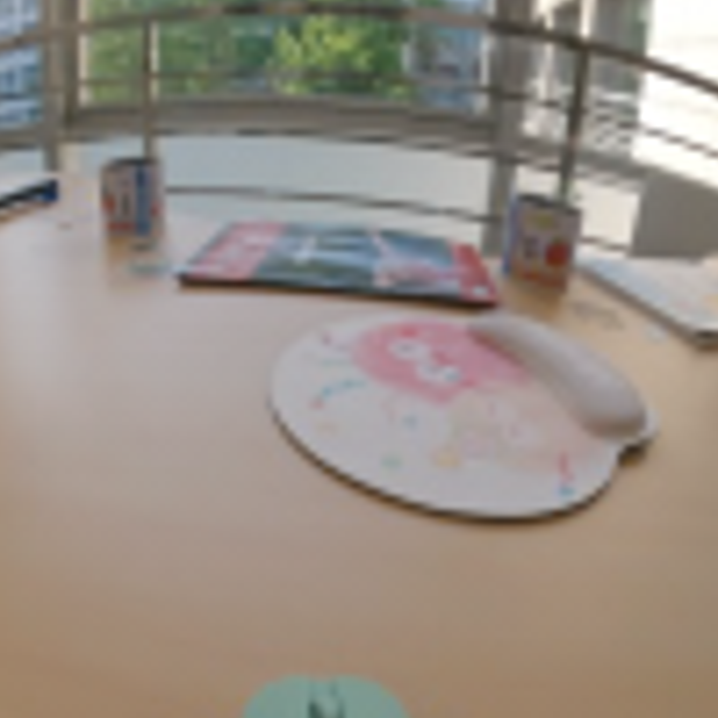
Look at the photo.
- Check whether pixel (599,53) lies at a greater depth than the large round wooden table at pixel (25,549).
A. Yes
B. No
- A. Yes
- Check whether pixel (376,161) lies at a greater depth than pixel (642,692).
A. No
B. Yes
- B. Yes
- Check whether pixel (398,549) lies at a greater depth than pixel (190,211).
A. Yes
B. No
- B. No
